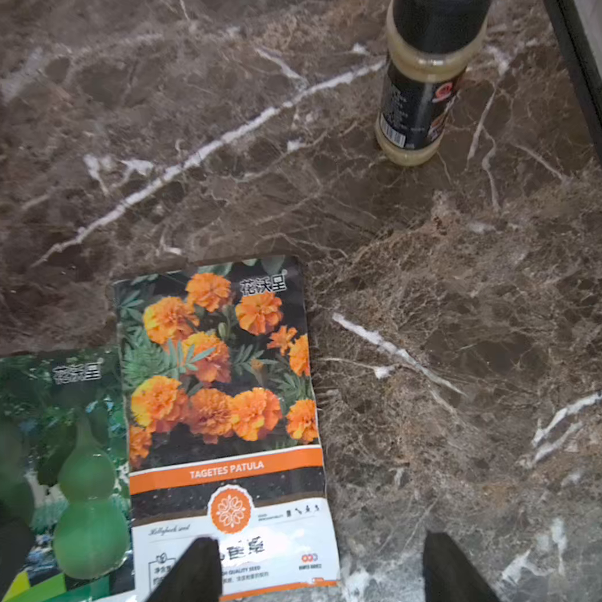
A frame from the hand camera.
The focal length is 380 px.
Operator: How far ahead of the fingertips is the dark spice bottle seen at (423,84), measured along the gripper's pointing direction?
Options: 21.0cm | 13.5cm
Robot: 13.5cm
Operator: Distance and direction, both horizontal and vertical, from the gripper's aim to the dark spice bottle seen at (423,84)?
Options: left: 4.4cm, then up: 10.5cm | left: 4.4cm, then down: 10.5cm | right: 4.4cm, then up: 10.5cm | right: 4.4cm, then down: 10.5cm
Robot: right: 4.4cm, then up: 10.5cm
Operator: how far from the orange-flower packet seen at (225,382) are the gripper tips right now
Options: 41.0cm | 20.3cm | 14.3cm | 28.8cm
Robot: 14.3cm
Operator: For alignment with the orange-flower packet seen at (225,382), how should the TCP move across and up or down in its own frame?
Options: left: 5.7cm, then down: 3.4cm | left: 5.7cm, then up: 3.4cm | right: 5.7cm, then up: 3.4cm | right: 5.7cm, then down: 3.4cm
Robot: left: 5.7cm, then down: 3.4cm
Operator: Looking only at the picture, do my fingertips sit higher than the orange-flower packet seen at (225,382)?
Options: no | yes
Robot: no
